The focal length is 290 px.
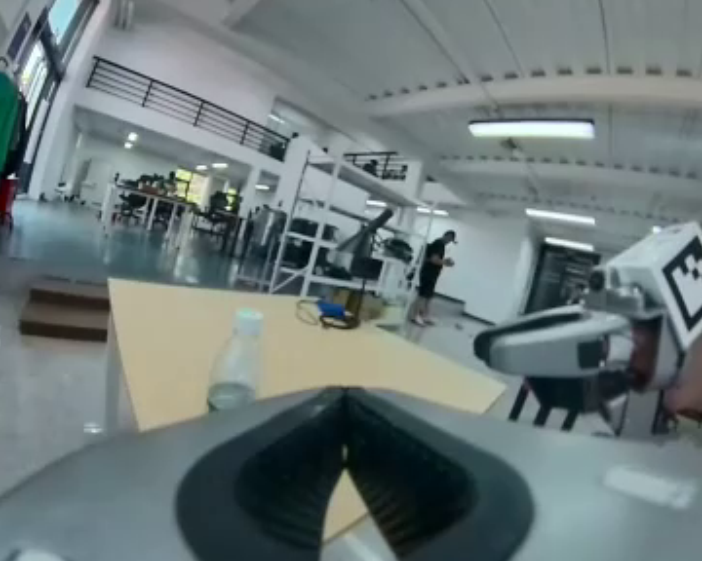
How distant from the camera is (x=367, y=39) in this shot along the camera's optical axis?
2023 mm

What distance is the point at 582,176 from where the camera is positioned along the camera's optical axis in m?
3.105

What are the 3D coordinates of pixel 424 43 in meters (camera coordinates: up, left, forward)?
(1.908, -0.622, 1.921)

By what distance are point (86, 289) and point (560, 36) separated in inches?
152.17

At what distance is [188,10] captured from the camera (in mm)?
1587

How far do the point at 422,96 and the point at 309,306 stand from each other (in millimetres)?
2622

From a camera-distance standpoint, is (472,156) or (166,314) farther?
(472,156)

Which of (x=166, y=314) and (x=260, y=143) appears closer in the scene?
(x=166, y=314)

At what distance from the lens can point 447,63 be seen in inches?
82.75

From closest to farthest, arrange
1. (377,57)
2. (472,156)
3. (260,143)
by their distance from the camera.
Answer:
(377,57)
(472,156)
(260,143)

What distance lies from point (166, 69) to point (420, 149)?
192.74 inches

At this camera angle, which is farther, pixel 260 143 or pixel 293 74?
pixel 260 143

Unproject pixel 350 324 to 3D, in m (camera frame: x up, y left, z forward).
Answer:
(-0.177, 0.003, 1.180)

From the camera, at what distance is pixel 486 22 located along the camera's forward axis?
4.919 ft

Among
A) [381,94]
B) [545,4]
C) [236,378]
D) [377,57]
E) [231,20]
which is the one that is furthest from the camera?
[381,94]

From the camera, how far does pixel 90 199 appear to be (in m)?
4.343

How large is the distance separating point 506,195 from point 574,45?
134.77 inches

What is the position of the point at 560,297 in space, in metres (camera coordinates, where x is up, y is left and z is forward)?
(-0.369, -3.779, 4.751)

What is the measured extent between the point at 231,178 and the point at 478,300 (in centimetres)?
511.7

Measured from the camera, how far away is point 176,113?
4.394 meters

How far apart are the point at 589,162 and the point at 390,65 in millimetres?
2750

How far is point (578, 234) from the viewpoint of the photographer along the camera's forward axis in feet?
14.272

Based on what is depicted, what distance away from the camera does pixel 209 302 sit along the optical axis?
0.946 metres
